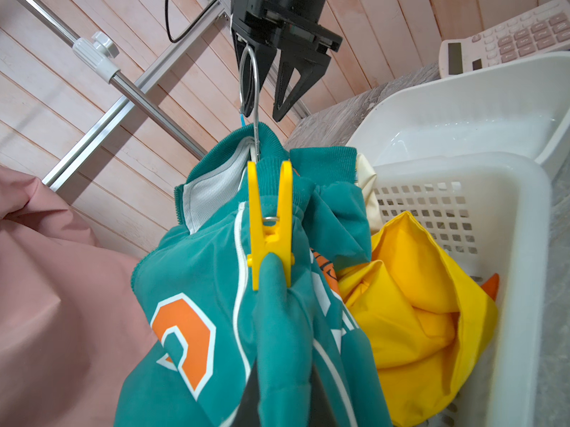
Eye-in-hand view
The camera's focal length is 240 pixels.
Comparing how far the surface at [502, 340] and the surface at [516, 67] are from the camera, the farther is the surface at [516, 67].
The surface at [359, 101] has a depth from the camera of 60 cm.
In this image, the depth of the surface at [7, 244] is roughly 33 cm.
